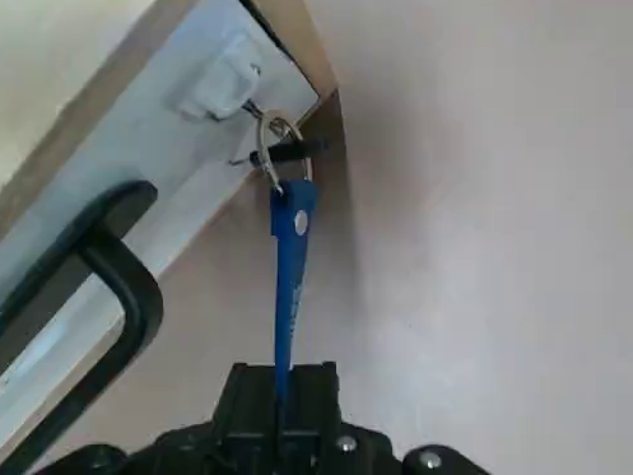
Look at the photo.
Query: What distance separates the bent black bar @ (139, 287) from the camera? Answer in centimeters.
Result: Around 14.1 cm
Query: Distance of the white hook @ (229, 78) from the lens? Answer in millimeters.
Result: Around 127 mm
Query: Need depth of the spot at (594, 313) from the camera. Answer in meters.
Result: Around 0.284 m
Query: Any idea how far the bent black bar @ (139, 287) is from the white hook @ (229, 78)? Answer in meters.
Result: Around 0.064 m
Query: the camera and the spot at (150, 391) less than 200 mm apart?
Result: No
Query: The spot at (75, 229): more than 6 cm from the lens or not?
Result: Yes
